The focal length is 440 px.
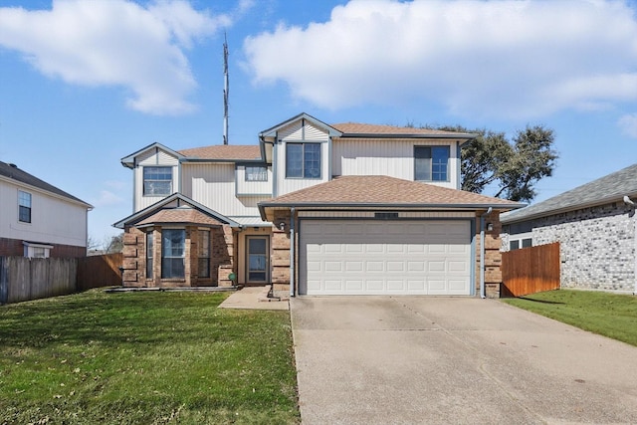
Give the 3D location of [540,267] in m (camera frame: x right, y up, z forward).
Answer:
(8.82, -2.17, 17.42)

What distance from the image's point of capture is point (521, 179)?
35344mm

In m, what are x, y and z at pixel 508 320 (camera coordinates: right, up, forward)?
(4.17, -2.39, 9.67)

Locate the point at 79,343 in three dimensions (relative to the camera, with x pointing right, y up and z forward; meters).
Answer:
(-4.07, -2.24, 7.48)

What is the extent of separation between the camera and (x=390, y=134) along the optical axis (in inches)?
664

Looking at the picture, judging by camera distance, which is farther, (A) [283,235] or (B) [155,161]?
(B) [155,161]

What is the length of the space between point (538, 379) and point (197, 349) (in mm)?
4885

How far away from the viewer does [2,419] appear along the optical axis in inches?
171

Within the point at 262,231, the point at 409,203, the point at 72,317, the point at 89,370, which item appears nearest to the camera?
the point at 89,370

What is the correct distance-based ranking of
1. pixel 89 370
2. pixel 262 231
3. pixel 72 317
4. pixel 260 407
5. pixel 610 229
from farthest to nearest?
pixel 262 231
pixel 610 229
pixel 72 317
pixel 89 370
pixel 260 407

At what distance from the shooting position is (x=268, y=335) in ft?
25.7

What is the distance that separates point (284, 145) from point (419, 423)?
43.1 ft

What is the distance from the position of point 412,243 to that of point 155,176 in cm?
1199

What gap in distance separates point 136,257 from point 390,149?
1095 centimetres

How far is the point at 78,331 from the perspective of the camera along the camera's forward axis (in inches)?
336

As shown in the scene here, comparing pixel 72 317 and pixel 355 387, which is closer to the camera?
pixel 355 387

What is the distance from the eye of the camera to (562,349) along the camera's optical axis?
23.8 ft

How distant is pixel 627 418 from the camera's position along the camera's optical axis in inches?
179

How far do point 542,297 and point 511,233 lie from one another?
26.0ft

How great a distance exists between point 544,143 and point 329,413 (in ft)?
116

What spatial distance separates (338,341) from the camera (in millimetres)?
7602

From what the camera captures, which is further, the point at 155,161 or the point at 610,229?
the point at 155,161

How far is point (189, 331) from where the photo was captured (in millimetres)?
8273
